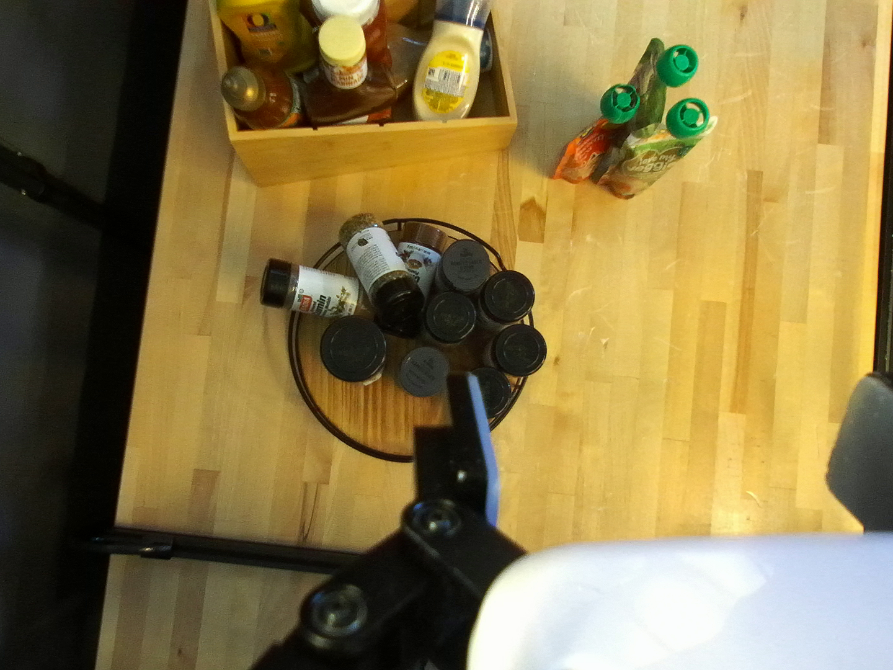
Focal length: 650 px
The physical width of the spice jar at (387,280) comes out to 4.2 centimetres.
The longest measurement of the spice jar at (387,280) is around 13.1 centimetres.
